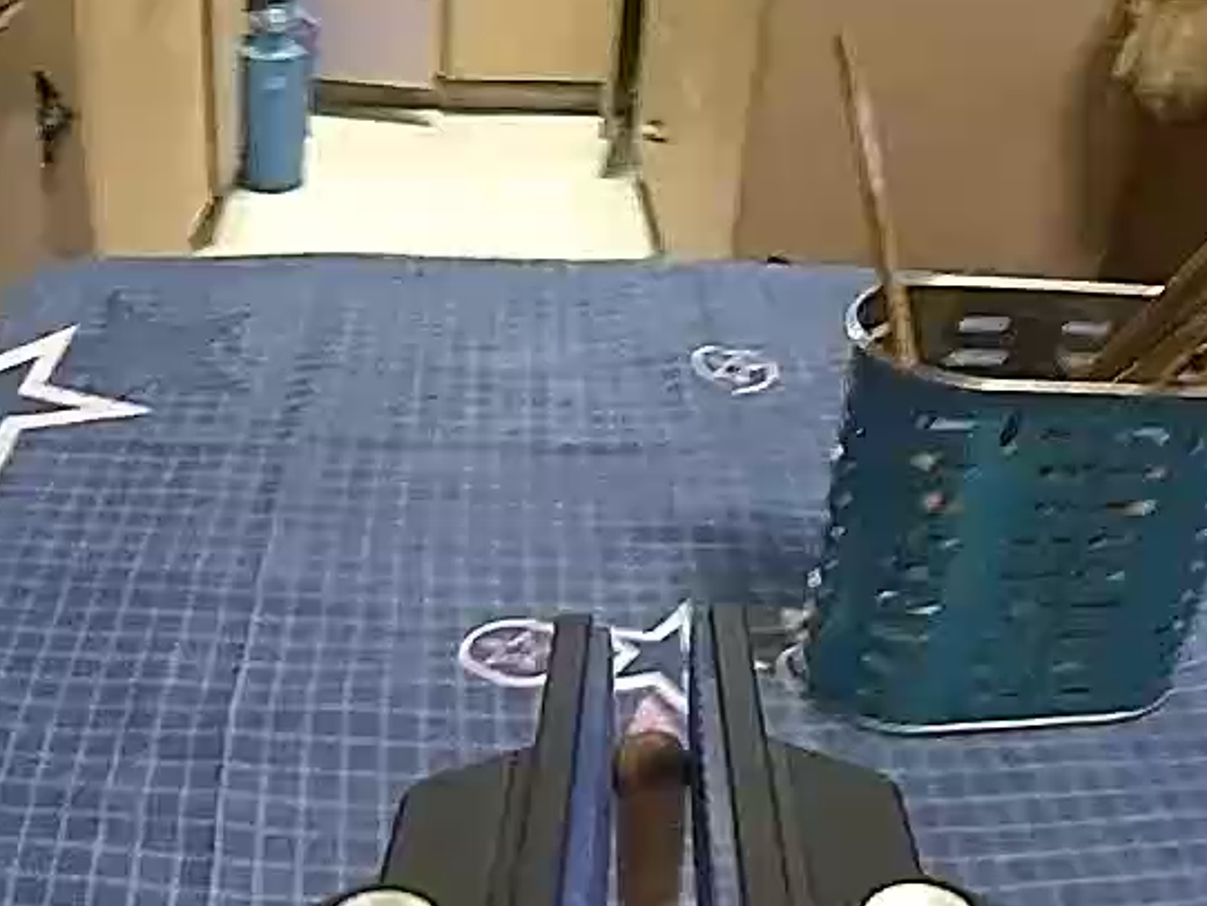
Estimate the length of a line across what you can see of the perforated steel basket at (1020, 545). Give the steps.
Real size ≈ 15.7 cm
Edge pixels: (1011, 725), (1069, 285)
Apparent size = √((1069 - 1011)² + (725 - 285)²) = 444 px
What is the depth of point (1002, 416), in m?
0.409
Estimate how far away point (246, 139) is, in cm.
262.6
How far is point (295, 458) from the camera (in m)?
0.578
